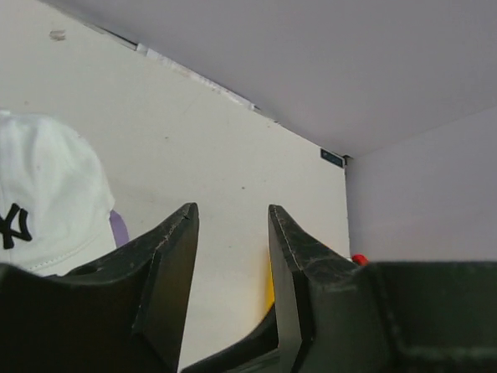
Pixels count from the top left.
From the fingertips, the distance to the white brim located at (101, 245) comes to 216 mm.
